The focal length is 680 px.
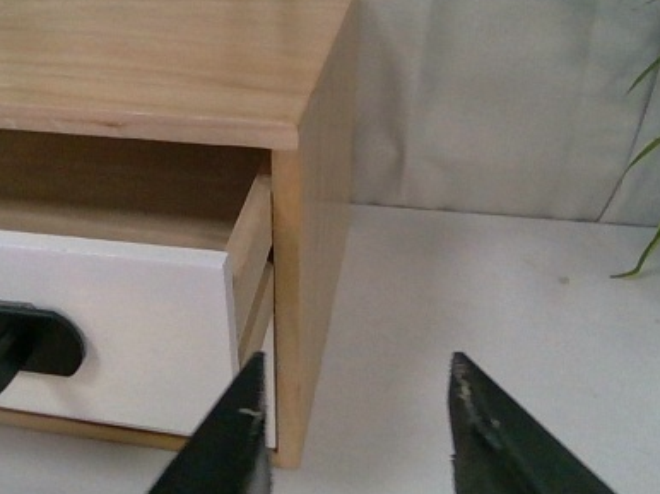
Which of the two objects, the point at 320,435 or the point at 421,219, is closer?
the point at 320,435

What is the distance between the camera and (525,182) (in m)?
0.59

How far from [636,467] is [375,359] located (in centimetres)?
16.4

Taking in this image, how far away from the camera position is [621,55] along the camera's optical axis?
0.51 meters

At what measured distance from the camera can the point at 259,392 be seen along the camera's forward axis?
88 millimetres

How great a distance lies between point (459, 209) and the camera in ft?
2.02

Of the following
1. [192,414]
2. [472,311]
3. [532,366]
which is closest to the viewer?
[192,414]

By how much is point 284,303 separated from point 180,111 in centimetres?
9.9

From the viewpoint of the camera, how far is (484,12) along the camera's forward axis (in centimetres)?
50.4

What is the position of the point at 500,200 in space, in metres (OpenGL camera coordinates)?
(0.147, 0.041, -0.602)

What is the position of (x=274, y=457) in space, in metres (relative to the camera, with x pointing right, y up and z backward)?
(-0.031, -0.116, -0.380)

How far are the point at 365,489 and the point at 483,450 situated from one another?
0.31 meters

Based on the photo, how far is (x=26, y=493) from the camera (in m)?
0.36

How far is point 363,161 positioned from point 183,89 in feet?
1.01

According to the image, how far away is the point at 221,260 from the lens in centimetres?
20.9

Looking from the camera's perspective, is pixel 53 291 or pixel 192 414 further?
pixel 192 414

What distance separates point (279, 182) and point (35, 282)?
10.4cm

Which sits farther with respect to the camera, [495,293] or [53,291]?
[495,293]

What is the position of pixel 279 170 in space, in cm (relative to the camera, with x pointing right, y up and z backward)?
(-2.1, 3.1, -27.5)

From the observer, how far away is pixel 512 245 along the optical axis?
22.65 inches

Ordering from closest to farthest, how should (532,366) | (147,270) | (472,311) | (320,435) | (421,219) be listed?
(147,270) → (320,435) → (532,366) → (472,311) → (421,219)

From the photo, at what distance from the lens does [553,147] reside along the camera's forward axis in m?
0.56

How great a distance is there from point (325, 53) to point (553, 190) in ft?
1.04
